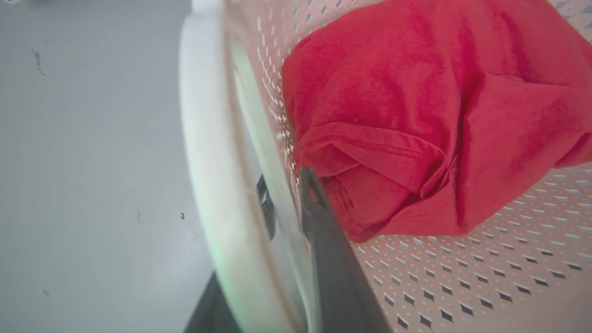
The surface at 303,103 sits twenty-two centimetres from the camera.
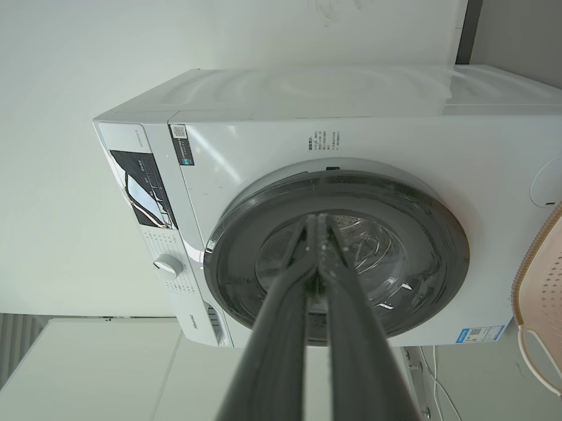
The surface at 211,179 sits forty-nine centimetres from the camera.
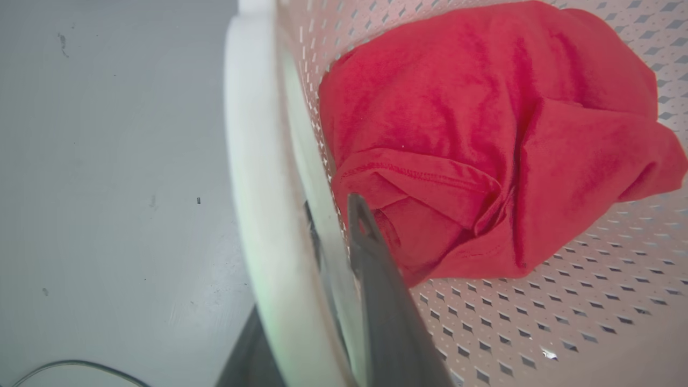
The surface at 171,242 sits twenty-three centimetres from the camera.
